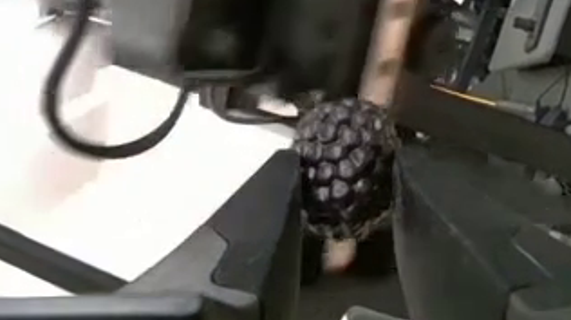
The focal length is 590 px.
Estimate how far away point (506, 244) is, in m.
0.068
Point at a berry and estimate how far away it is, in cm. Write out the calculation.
Position in the image: (344, 136)
Edges: (346, 100), (346, 237)
Span in pixels = 237 - 100 = 137 px
True span ≈ 2.5 cm
Distance = focal length × true span / span in pixels = 590 × 2.5 / 137 = 10.8 cm
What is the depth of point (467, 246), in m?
0.068
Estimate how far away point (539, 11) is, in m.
1.137
